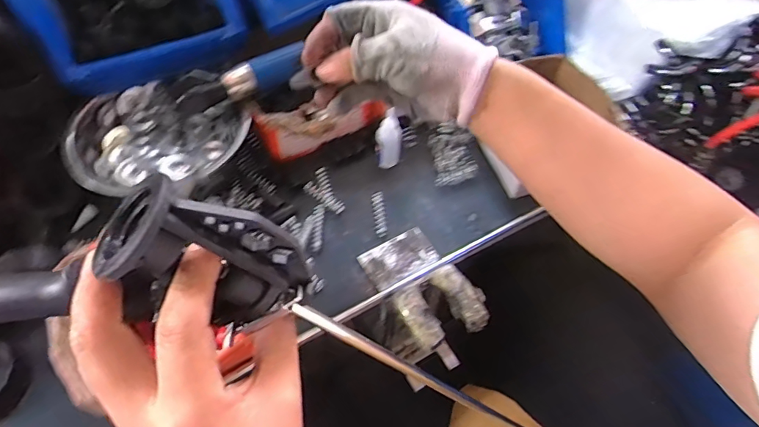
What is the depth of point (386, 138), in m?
0.532
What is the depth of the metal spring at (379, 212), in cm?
52.7
